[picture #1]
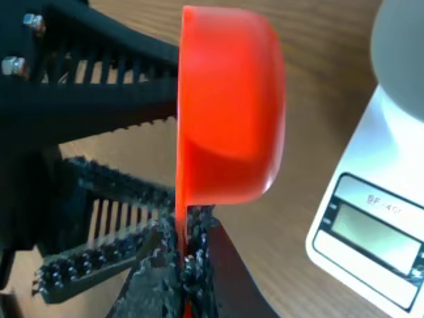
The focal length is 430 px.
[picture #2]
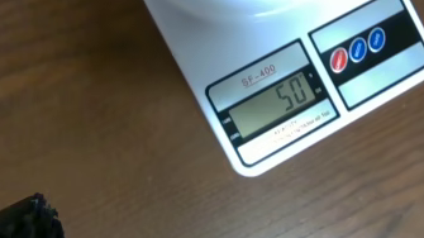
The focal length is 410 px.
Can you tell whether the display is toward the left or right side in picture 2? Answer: right
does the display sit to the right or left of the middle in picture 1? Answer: right
